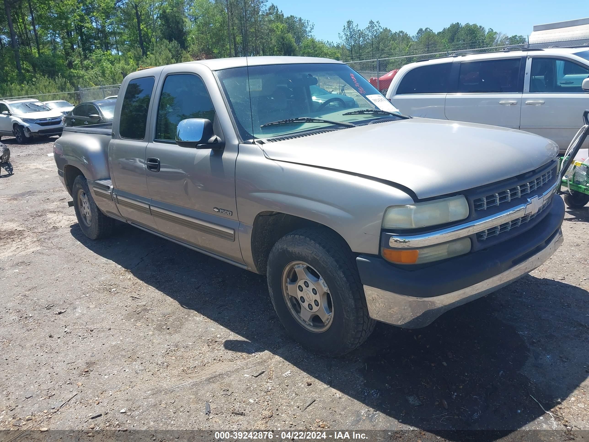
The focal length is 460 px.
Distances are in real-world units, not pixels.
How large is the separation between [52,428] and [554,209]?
361 cm

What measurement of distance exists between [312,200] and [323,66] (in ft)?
6.29

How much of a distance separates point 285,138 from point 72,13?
61161 mm

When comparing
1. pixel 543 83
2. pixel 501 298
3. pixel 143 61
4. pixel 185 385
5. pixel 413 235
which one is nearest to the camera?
pixel 413 235

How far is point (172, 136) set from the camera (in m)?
4.03

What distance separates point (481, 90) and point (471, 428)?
6.27 meters

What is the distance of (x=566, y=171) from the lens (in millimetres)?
5559

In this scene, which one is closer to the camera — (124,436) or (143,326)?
(124,436)

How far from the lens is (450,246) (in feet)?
8.41

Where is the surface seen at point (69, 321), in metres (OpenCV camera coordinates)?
(-1.93, 0.86, 3.98)

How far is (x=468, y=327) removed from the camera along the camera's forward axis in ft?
11.0

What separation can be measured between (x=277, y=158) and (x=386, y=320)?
1260 mm

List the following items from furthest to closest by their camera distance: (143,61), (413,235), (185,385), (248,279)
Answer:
(143,61), (248,279), (185,385), (413,235)

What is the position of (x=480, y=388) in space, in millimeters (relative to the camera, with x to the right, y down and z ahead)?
(1082, 974, 2701)

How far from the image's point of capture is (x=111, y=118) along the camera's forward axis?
7.55 metres

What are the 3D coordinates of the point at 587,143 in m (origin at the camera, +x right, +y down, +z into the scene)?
(4.36, -1.16, 6.92)

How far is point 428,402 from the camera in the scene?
2625 millimetres

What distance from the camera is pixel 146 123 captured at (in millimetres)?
4293

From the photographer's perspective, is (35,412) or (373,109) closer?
(35,412)

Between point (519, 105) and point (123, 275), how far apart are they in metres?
6.16

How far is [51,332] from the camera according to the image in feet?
12.5

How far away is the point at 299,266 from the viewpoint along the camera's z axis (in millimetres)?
3061

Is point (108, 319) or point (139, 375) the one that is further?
point (108, 319)
